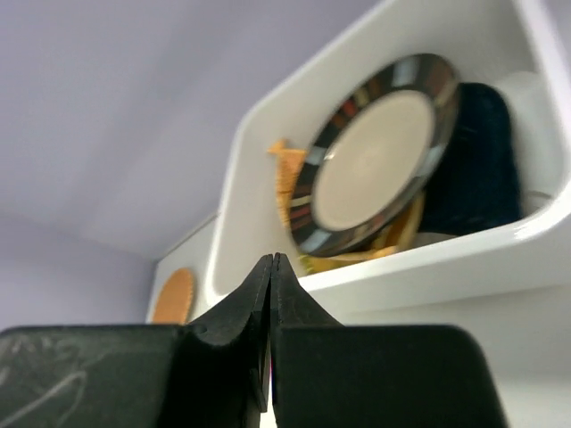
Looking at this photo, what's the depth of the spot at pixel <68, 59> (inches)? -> approximately 21.4 in
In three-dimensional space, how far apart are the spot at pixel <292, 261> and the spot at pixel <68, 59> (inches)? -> approximately 18.5 in
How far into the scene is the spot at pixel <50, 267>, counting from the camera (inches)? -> approximately 33.8 in
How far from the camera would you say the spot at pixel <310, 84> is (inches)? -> approximately 16.8 in
